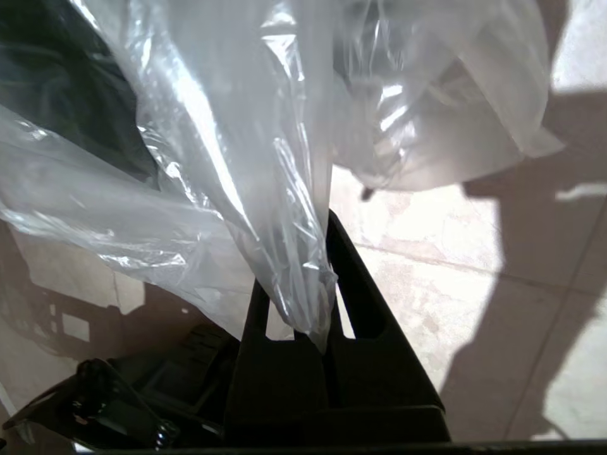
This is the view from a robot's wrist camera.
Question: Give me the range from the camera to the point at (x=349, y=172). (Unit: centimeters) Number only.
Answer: 45.5

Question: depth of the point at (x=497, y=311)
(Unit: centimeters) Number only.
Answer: 47.0

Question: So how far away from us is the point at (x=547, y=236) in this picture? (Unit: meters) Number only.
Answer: 0.419

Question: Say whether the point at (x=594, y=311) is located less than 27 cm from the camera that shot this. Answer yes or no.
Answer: No.

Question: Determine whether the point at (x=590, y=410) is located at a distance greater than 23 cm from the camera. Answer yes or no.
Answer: Yes.

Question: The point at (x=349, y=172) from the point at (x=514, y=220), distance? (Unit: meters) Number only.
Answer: 0.172

